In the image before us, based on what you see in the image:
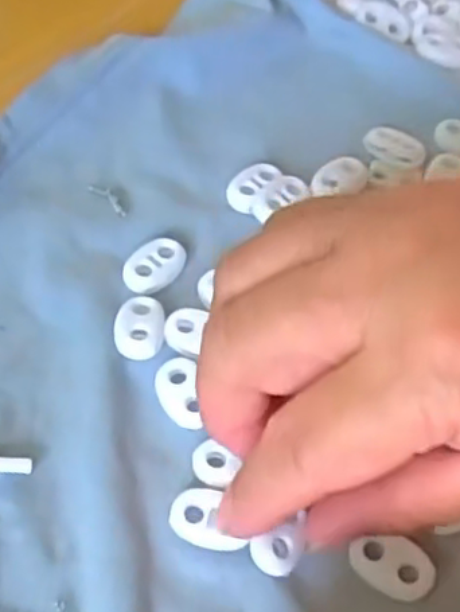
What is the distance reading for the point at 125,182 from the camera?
0.289 meters

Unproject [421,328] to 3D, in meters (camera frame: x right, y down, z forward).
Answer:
(0.037, 0.005, 0.166)

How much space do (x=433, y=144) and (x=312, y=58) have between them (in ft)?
0.202

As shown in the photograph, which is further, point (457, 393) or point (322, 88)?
point (322, 88)

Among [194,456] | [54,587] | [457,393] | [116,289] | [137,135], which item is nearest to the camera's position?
[457,393]

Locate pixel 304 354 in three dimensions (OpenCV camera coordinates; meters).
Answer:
(0.016, 0.011, 0.184)

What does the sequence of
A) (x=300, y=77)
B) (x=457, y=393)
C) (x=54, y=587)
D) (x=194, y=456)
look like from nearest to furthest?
(x=457, y=393) → (x=54, y=587) → (x=194, y=456) → (x=300, y=77)

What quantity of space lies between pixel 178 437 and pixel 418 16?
20.4 cm

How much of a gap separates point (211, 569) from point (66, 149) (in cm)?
15.7

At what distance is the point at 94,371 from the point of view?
244 millimetres

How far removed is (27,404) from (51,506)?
0.033 metres

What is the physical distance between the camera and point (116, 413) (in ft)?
0.774

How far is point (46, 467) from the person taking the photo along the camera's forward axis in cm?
22.6

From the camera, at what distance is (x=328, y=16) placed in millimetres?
340

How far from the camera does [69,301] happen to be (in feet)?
0.849

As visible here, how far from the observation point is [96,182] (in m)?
0.287

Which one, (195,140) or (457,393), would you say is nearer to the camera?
(457,393)

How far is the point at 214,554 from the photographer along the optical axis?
21.6 cm

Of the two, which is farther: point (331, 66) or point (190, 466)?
point (331, 66)

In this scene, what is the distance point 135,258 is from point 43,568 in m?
0.102

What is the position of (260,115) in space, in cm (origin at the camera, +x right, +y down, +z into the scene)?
(1.1, -7.0, 31.5)

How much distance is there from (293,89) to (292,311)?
16.6cm

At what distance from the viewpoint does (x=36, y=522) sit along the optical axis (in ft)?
0.712
